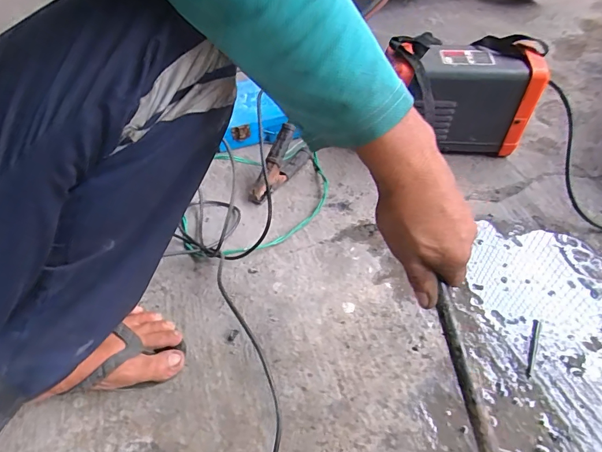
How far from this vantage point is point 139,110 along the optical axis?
295 millimetres

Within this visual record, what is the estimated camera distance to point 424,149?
30.1cm

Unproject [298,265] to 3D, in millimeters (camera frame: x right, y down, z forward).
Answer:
(-3, 56, 588)

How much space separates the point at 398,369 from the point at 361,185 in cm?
31.8

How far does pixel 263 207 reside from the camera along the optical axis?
66.0cm

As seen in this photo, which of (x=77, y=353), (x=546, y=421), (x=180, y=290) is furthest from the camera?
(x=180, y=290)

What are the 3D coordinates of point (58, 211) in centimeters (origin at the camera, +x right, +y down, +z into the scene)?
(-19.3, -1.2, 32.2)

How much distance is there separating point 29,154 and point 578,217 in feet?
2.394

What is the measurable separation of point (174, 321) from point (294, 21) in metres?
0.402

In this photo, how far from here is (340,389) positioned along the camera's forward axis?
1.547 feet

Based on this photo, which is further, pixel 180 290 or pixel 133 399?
pixel 180 290

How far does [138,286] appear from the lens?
39.8cm

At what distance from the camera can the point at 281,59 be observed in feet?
0.895

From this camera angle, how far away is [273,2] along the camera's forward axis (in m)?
0.250

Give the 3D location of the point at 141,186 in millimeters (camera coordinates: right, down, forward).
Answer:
(-132, -32, 334)

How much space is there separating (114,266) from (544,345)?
0.501 metres

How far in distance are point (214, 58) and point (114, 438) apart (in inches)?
15.94

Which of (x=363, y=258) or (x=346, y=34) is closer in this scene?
(x=346, y=34)

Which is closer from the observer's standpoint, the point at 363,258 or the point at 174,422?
the point at 174,422

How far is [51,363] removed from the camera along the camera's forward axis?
0.399 metres

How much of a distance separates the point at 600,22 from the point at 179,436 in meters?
1.428

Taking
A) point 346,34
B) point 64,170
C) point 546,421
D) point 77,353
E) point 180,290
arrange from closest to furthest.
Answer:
1. point 346,34
2. point 64,170
3. point 77,353
4. point 546,421
5. point 180,290

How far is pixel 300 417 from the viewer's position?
17.83 inches
